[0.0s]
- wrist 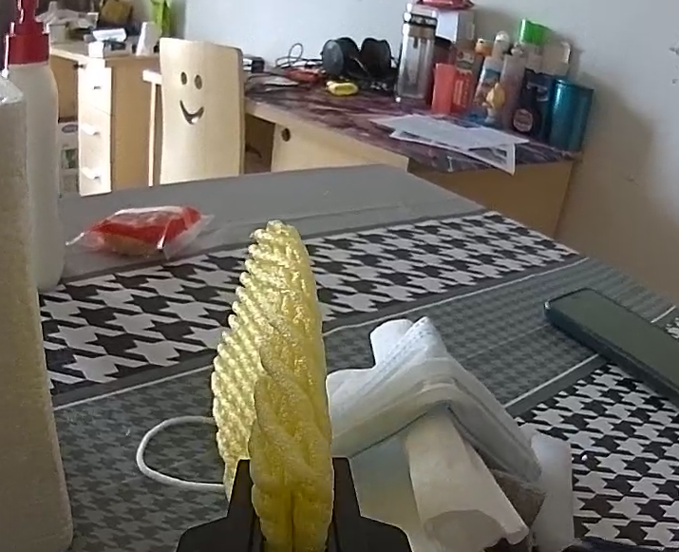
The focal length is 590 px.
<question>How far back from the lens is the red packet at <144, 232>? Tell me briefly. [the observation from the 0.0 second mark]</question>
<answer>Estimated at 15.8 inches.</answer>
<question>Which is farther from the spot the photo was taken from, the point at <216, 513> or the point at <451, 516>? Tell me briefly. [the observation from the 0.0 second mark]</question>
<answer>That would be the point at <216, 513>.</answer>
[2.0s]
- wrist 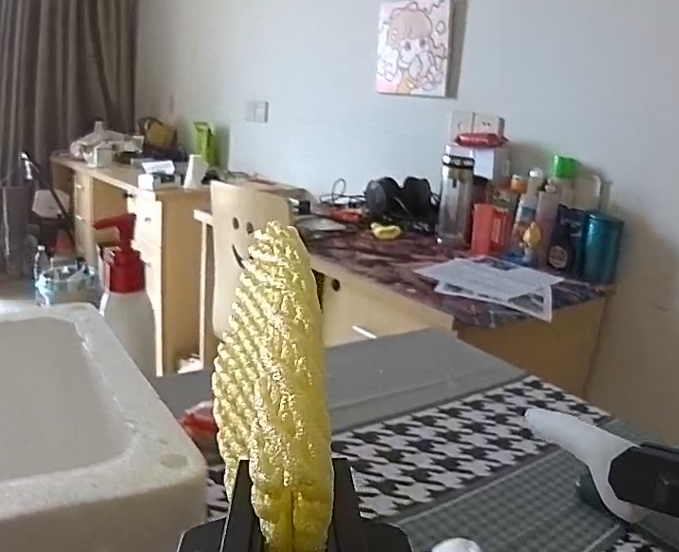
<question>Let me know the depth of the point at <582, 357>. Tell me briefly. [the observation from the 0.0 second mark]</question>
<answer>Roughly 14.8 inches.</answer>
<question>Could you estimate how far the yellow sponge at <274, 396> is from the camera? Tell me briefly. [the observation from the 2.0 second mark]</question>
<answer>The yellow sponge at <274, 396> sits about 4.1 inches away.</answer>
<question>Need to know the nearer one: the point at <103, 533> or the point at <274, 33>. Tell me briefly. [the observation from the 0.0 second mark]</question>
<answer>The point at <103, 533> sits closer.</answer>
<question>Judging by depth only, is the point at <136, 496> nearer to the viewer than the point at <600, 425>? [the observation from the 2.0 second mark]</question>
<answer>Yep.</answer>
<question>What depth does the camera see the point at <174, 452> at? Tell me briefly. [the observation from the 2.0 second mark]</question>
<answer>The point at <174, 452> sits about 7.1 inches away.</answer>
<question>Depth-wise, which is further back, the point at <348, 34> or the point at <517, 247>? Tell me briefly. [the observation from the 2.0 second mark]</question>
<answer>It would be the point at <348, 34>.</answer>
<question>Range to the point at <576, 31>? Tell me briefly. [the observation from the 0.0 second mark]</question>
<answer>That's 44.6 inches.</answer>
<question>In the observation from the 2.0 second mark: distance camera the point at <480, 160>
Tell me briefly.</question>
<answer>Roughly 56.2 inches from the viewpoint.</answer>
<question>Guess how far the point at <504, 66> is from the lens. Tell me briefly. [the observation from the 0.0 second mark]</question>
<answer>It's about 47.1 inches away.</answer>
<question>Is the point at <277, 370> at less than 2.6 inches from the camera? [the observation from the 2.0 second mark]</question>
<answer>Nope.</answer>
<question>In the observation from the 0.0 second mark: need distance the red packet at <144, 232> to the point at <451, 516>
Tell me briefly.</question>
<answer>It comes to 12.4 inches.</answer>
